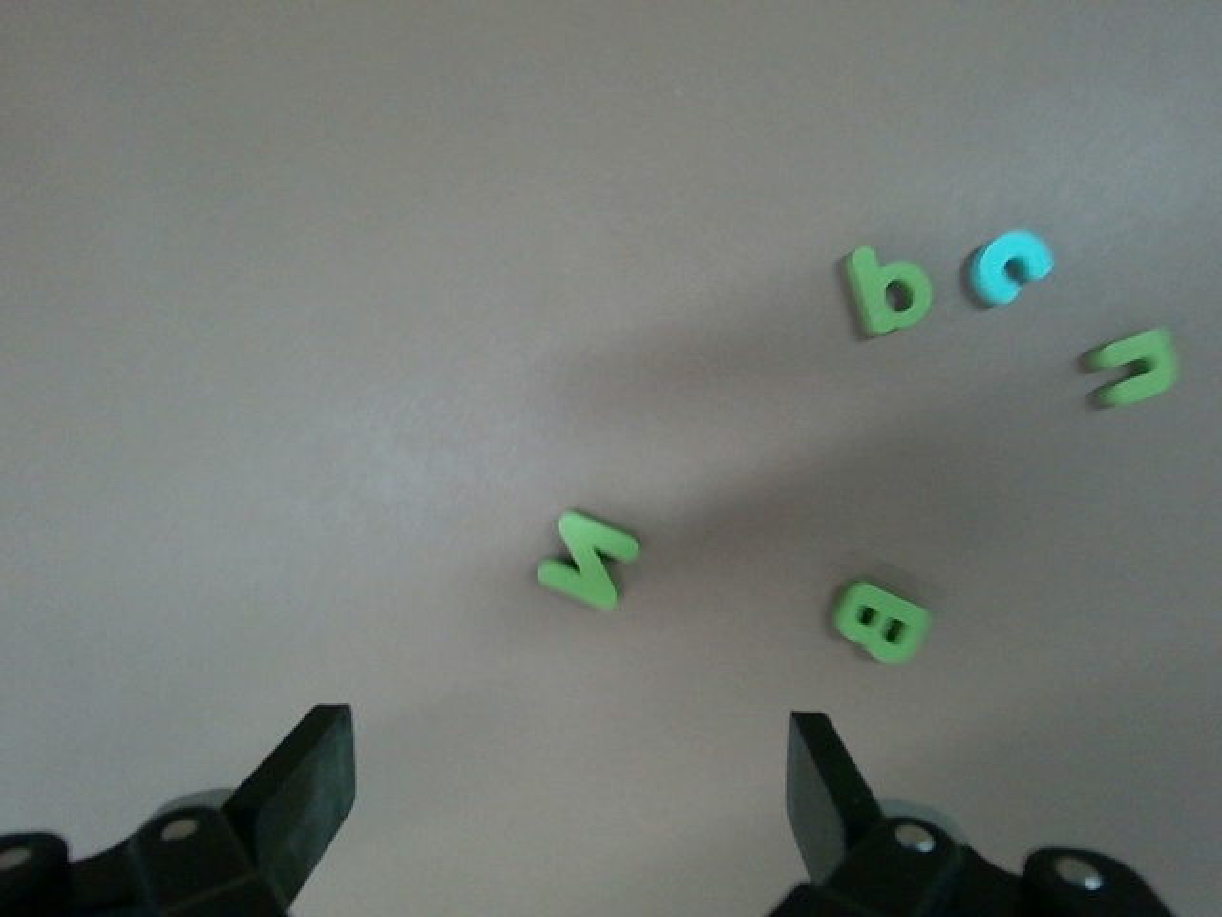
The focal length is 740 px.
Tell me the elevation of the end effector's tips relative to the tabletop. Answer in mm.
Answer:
141
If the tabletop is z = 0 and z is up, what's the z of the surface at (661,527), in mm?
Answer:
0
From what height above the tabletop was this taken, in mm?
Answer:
298
